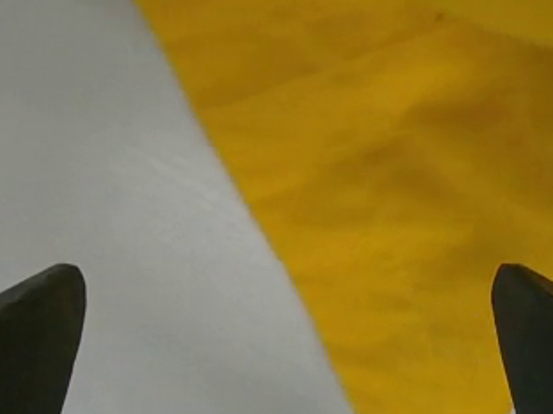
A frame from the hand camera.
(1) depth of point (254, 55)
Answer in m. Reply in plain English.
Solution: That's 0.200 m.
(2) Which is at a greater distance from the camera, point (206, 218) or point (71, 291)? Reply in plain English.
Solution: I think point (206, 218).
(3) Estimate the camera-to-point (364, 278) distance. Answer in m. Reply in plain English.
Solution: The depth is 0.238 m.
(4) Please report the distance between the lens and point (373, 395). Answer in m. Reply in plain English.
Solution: Estimated at 0.267 m.
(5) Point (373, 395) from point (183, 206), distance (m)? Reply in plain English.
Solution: About 0.104 m.
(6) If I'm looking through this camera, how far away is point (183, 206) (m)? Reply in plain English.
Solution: Roughly 0.236 m from the viewpoint.
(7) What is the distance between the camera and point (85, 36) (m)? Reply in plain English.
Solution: The depth is 0.203 m.
